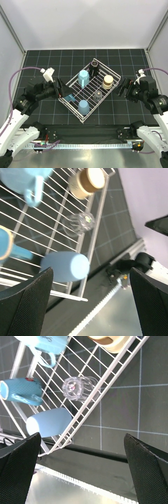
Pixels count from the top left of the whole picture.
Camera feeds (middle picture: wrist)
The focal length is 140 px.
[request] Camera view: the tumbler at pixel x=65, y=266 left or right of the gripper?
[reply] Looks like left.
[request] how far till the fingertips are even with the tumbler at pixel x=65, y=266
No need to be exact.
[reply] Still 3 in.
